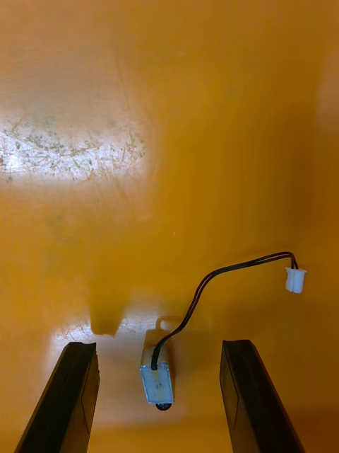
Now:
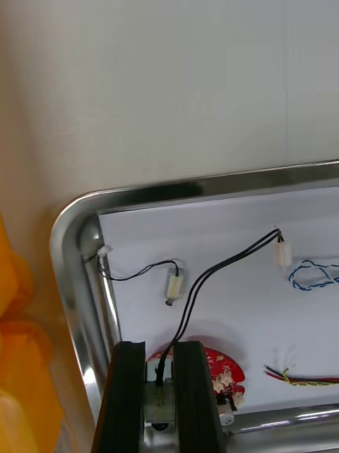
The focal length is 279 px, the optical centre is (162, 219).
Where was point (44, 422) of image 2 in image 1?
out of view
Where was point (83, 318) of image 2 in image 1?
out of view
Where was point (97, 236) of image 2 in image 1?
out of view
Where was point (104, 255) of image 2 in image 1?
out of view
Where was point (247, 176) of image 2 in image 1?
out of view
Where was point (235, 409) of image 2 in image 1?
out of view
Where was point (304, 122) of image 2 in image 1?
out of view
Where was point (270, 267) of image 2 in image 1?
out of view
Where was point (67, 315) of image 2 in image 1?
out of view
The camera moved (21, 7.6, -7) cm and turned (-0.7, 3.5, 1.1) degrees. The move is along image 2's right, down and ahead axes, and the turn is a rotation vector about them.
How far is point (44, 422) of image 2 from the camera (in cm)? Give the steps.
Same point in image 1: out of view, so can't triangulate
Estimated depth: about 19.4 cm
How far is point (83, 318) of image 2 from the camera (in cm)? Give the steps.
Same point in image 1: out of view, so can't triangulate
Estimated depth: about 19.2 cm
